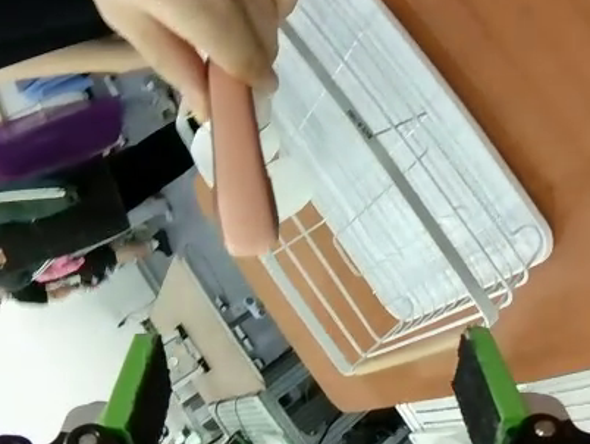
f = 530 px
Next, the distance between point <562, 431> and point <445, 272>. I need it in cm.
56
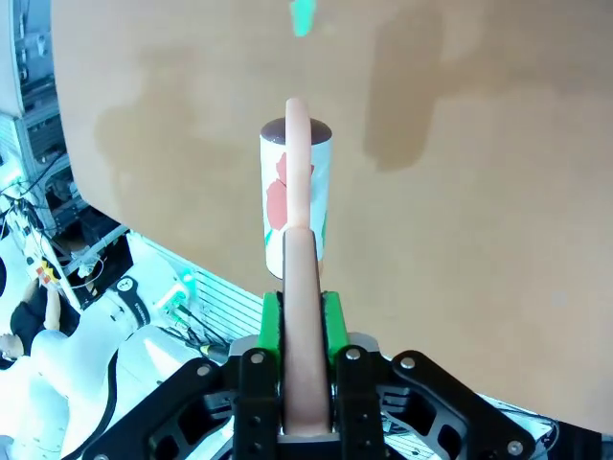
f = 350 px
Next, the distance between point <547, 433> and point <197, 203>. I need it in cm.
74
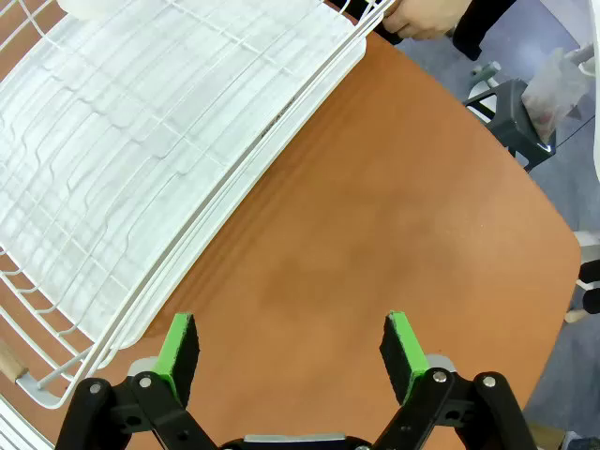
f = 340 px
Next, the distance between point <552, 409> and point <109, 118>. I need it in cm.
195
